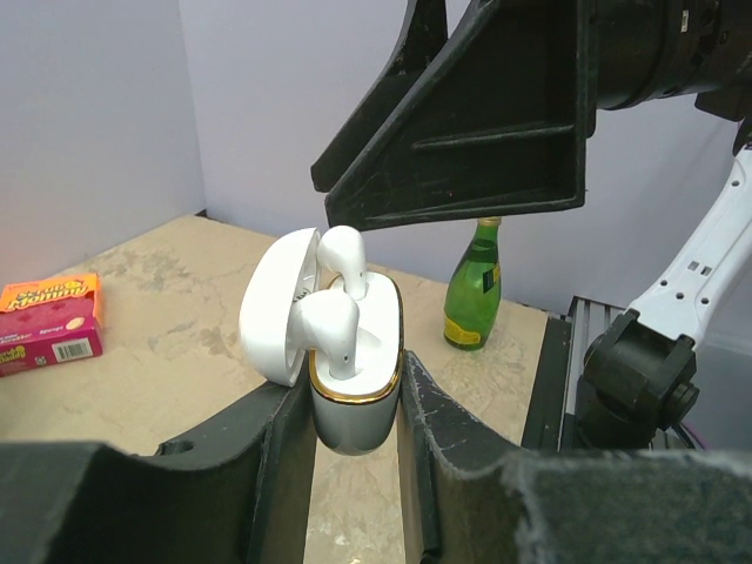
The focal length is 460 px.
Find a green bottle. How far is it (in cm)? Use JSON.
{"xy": [474, 286], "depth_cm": 55.5}
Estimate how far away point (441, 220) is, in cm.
14.9
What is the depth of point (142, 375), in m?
0.52
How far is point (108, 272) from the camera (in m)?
0.70
